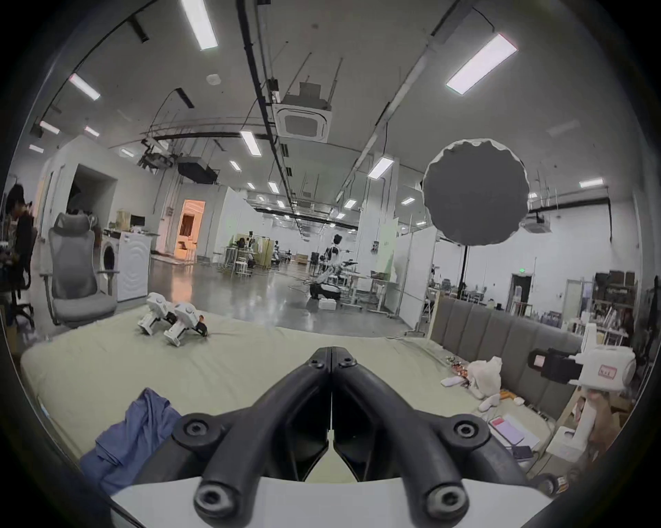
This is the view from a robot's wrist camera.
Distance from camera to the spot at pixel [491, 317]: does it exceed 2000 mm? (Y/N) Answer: N
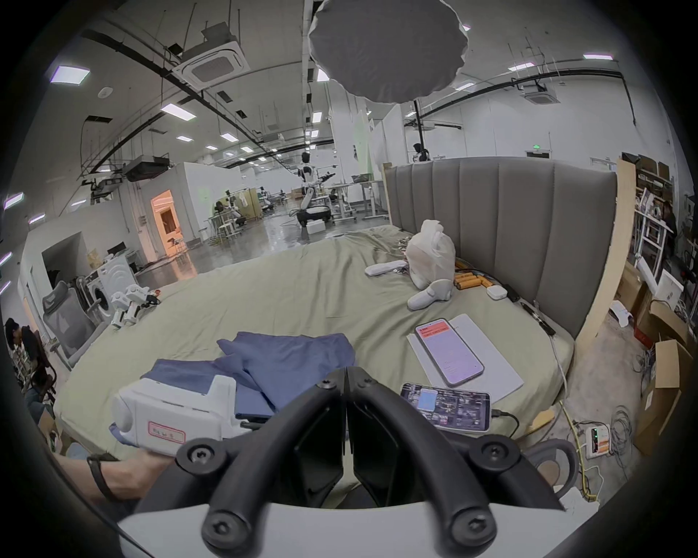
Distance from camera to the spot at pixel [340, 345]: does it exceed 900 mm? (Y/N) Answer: N
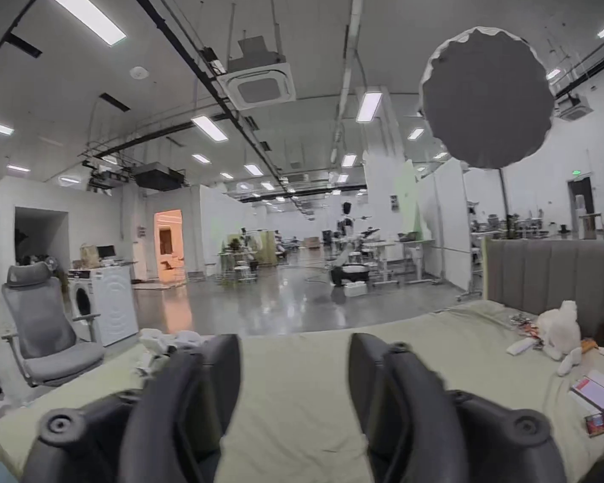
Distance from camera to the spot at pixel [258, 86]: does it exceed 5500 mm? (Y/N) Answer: N
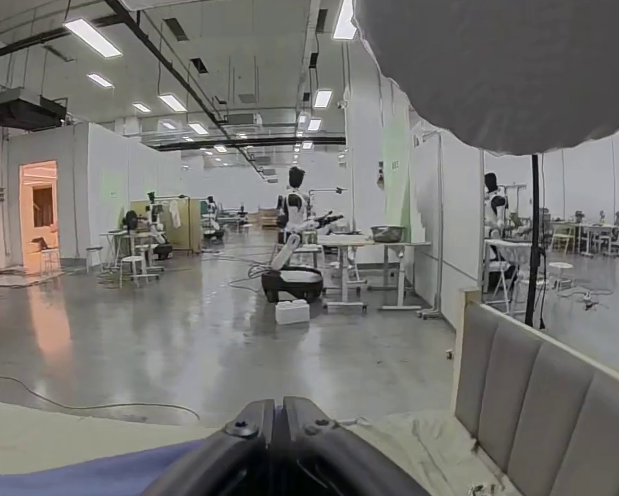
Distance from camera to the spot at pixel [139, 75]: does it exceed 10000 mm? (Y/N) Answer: N
